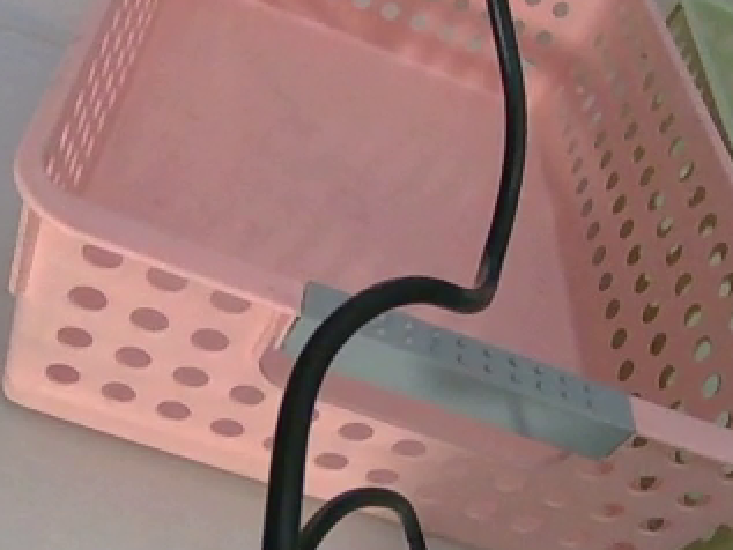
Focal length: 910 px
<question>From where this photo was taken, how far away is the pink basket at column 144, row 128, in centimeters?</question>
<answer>33.2 centimeters from the camera.</answer>
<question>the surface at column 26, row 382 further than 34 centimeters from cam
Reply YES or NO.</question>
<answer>NO</answer>
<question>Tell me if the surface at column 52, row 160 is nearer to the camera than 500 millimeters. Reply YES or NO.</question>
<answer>YES</answer>
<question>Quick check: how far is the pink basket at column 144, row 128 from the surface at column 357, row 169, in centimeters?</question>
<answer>About 8.9 centimeters, straight-line.</answer>
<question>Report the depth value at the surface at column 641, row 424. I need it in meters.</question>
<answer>It's roughly 0.206 meters from the lens.</answer>
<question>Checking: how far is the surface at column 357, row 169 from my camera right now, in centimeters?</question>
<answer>It's about 37.2 centimeters away.</answer>
